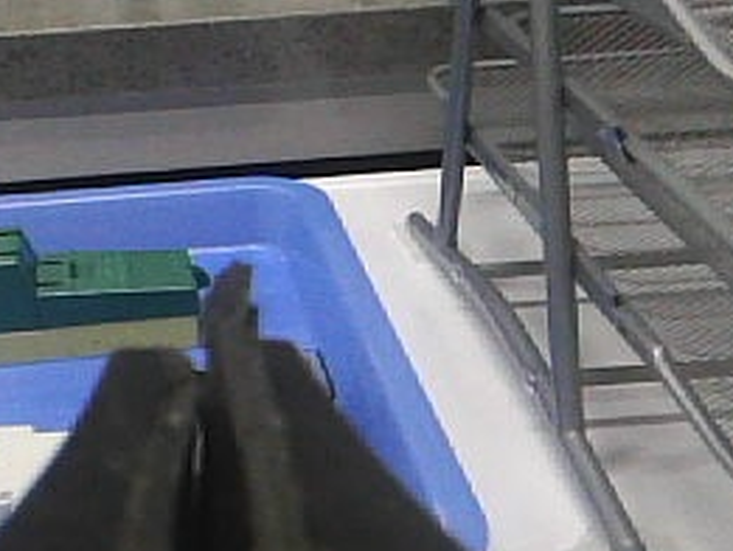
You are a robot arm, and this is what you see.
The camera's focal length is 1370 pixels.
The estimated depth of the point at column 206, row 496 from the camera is 0.110 m.
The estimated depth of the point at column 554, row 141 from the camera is 0.481 m.
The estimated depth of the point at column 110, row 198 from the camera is 0.664 m.
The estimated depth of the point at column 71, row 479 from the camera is 0.095 m.
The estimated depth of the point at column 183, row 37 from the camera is 0.724 m.
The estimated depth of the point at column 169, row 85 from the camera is 0.736 m.
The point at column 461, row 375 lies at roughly 0.578 m from the camera.
